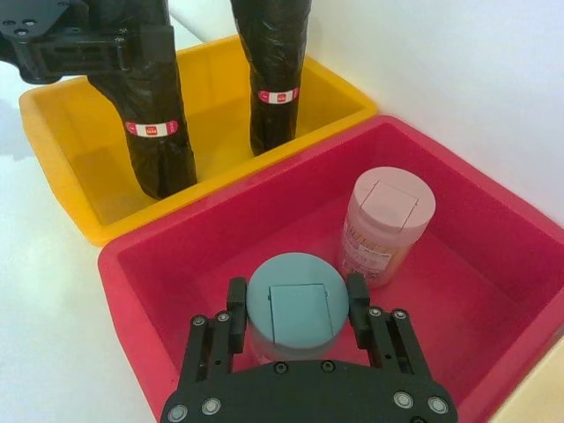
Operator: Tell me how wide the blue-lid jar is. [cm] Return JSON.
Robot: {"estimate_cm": 4.6}
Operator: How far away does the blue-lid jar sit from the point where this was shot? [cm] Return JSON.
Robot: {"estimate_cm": 15.4}
